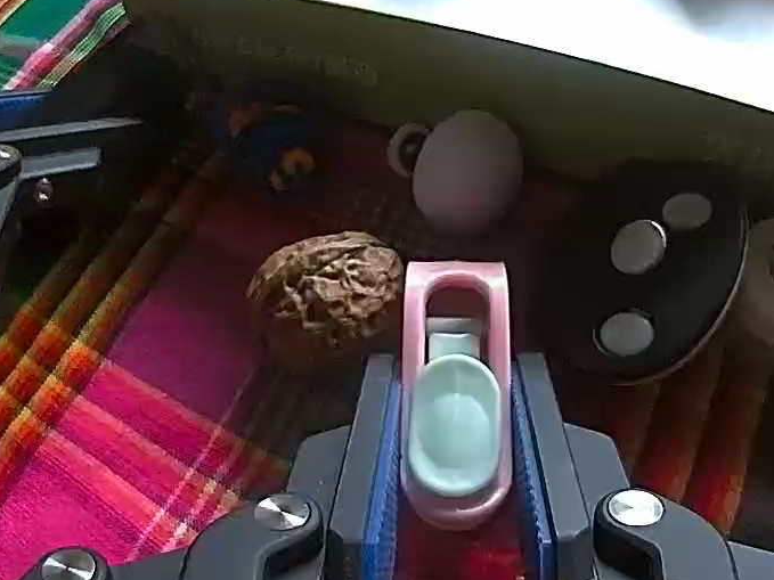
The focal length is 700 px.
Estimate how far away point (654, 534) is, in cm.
7.3
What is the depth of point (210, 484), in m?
0.119
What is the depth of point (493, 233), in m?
0.151
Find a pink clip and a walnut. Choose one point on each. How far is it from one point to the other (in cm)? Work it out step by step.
Pink clip: at (442, 508), depth: about 10.0 cm
Walnut: at (323, 297), depth: about 11.8 cm
Gap across the image: about 3.7 cm
Depth gap = 11.8 - 10.0 = 1.8 cm
Distance = sqrt(gap across the image^2 + depth gap^2) = sqrt(3.7^2 + 1.8^2) = 4.1 cm
